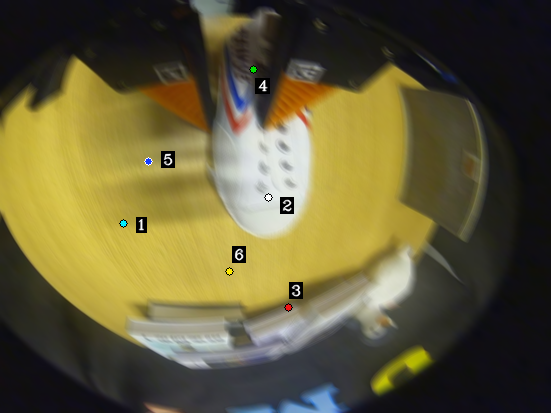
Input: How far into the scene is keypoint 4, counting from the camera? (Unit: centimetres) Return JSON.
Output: {"value_cm": 10}
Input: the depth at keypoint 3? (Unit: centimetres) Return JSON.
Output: {"value_cm": 34}
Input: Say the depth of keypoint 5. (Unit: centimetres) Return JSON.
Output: {"value_cm": 15}
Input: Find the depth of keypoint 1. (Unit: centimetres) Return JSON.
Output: {"value_cm": 16}
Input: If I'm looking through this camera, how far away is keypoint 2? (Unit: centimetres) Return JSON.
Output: {"value_cm": 16}
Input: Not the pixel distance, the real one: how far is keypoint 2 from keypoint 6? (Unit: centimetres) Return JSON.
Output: {"value_cm": 15}
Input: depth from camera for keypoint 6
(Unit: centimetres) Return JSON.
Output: {"value_cm": 24}
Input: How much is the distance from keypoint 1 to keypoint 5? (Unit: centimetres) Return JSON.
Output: {"value_cm": 9}
